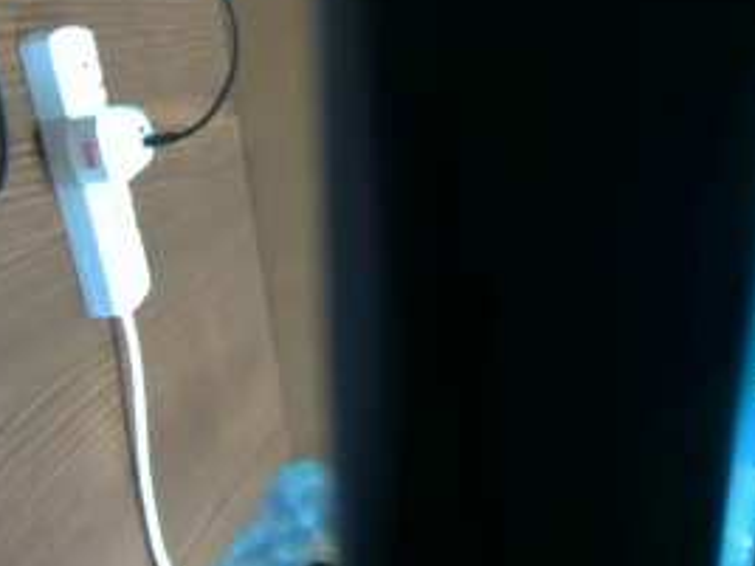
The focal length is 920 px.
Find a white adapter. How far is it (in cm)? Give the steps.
Pixel: (94, 130)
Endpoints: (69, 27), (140, 303)
Span in pixels = sqrt((140 - 69)^2 + (303 - 27)^2) = 285 px
Actual span ≈ 20.5 cm
Distance from the camera = focal length * actual span / span in pixels = 920 * 20.5 / 285 = 66.2 cm
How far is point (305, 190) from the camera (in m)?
1.009
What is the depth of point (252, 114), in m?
0.990
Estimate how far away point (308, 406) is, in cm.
107.8
